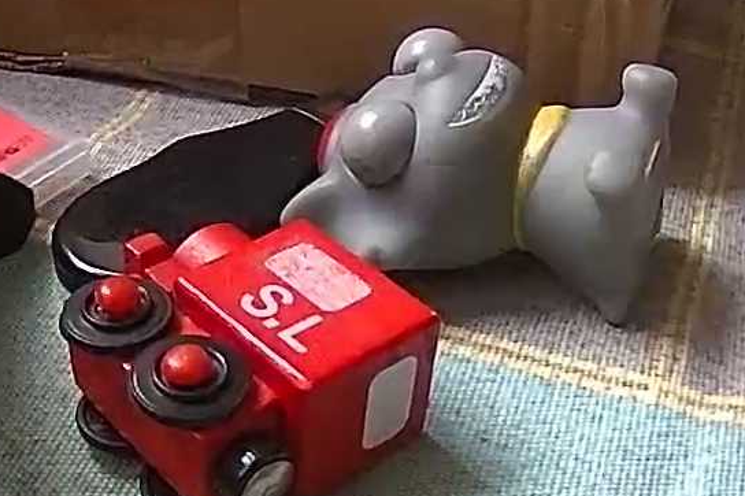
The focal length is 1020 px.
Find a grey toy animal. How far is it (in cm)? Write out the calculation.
Position in the image: (447, 169)
Edges: (335, 124), (662, 201)
Apparent size = sqrt((662 - 335)^2 + (201 - 124)^2) = 336 px
Real size: about 6.5 cm
Depth = focal length * real size / apparent size = 1020 * 6.5 / 336 = 19.7 cm
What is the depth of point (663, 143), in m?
0.191
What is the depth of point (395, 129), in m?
0.189
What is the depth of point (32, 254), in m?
0.215
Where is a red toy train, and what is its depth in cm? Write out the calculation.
Position in the image: (271, 366)
Edges: (80, 395), (437, 335)
Apparent size = sqrt((437 - 80)^2 + (395 - 335)^2) = 362 px
Real size: about 5.9 cm
Depth = focal length * real size / apparent size = 1020 * 5.9 / 362 = 16.6 cm
